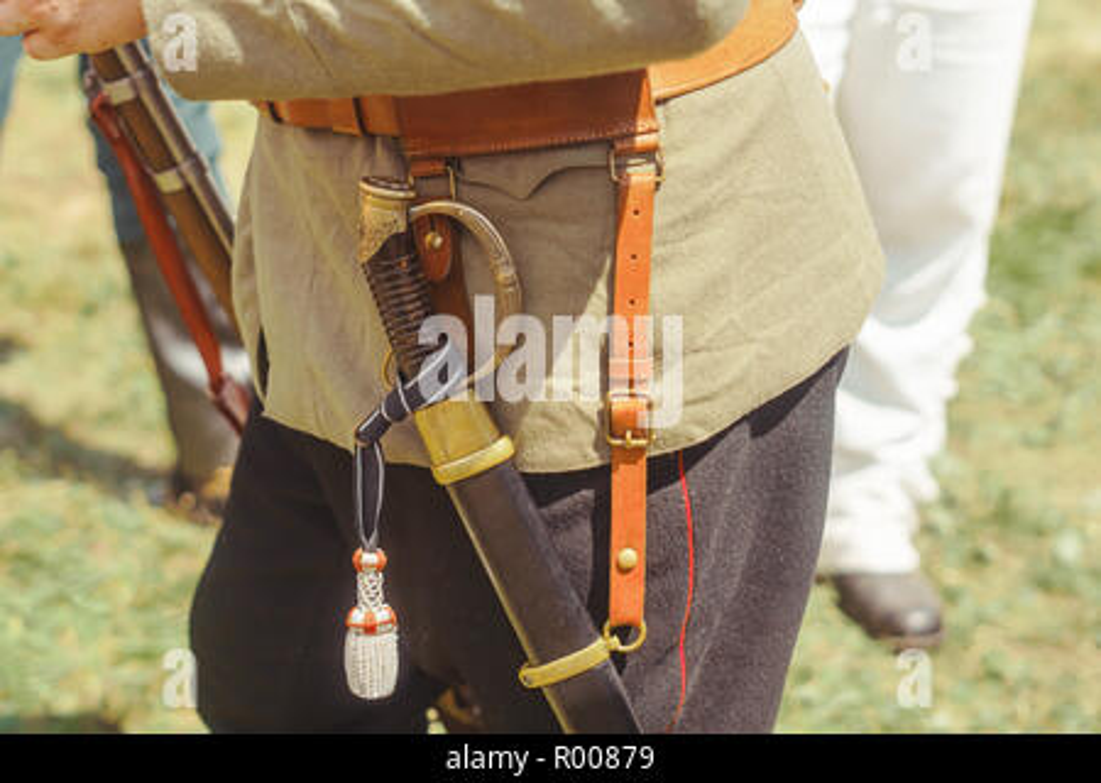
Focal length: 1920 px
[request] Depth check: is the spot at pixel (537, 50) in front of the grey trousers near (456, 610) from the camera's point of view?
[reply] yes
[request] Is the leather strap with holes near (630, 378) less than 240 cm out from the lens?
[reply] yes
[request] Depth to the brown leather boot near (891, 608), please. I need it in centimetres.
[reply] approximately 201.6 cm
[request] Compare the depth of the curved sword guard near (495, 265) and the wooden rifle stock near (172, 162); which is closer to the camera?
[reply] the curved sword guard
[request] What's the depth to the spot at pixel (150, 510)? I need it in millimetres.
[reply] approximately 2230 mm
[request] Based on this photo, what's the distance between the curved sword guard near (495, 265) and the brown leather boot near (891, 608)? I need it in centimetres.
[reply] approximately 106.8 cm
